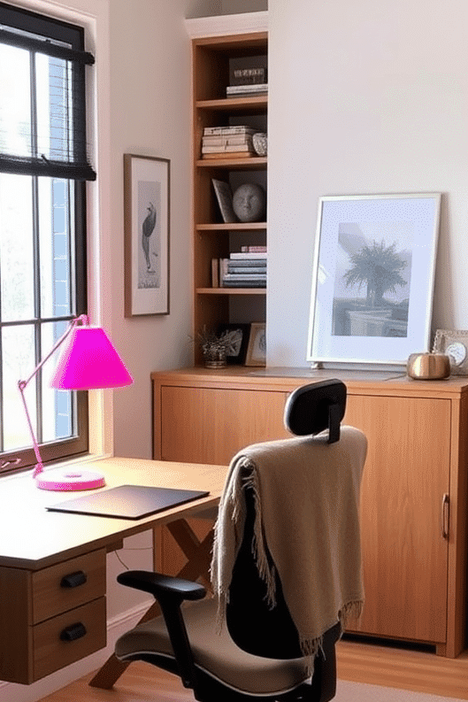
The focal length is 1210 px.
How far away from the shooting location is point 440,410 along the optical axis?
413 centimetres

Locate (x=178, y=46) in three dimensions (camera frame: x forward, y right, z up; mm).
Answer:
(4698, -215, 1163)

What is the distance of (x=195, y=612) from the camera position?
9.92 feet

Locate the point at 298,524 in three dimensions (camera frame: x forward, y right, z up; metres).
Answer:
(2.55, 0.14, -0.37)

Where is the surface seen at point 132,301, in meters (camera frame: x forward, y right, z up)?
(4.38, -0.37, 0.18)

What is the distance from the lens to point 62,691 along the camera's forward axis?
386 centimetres

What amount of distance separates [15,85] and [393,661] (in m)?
2.29

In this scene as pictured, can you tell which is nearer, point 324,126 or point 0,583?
point 0,583

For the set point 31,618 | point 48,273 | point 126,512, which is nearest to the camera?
point 31,618

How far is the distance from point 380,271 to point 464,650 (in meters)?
1.40

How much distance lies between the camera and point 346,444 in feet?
8.94

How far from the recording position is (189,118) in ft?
15.7

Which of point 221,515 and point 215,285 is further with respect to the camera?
point 215,285

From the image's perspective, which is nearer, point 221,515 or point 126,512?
point 221,515

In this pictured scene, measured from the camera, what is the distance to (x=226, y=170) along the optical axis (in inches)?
198

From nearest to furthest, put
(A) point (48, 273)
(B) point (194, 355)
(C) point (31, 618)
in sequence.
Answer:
1. (C) point (31, 618)
2. (A) point (48, 273)
3. (B) point (194, 355)

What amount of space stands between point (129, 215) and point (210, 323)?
2.54 ft

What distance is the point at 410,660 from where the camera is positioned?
4170mm

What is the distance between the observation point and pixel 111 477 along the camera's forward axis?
3.51 meters

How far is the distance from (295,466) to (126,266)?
195 cm

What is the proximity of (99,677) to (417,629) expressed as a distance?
114 centimetres

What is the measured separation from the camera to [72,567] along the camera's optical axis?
8.72ft

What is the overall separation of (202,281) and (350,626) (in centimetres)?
150
